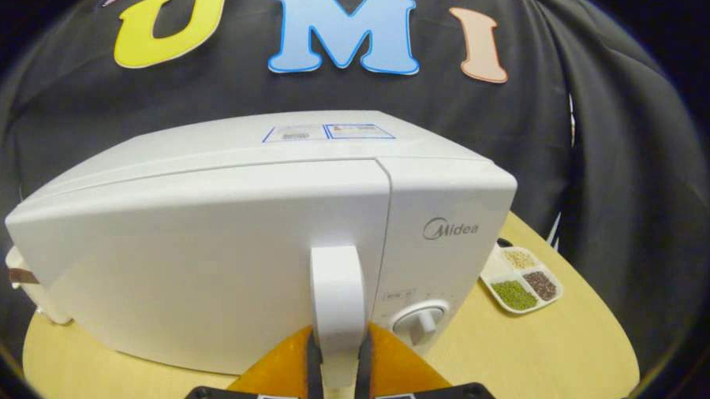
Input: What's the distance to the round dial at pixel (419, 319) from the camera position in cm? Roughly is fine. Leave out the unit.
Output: 15
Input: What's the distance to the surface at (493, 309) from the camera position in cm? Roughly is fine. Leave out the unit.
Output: 33
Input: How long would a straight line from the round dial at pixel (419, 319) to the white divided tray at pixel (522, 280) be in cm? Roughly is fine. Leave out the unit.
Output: 34
